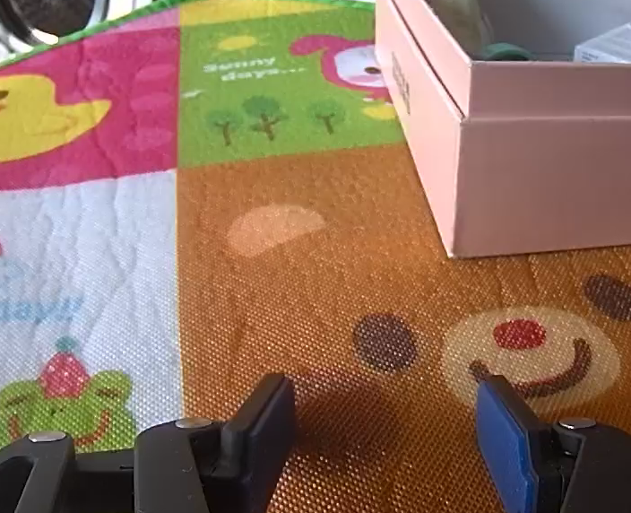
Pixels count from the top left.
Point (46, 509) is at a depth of 7.6 centimetres.
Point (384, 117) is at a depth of 31.6 centimetres.
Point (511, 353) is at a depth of 18.6 centimetres.
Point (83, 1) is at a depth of 139.4 centimetres.
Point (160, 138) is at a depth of 30.9 centimetres.
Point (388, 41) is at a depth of 32.8 centimetres.
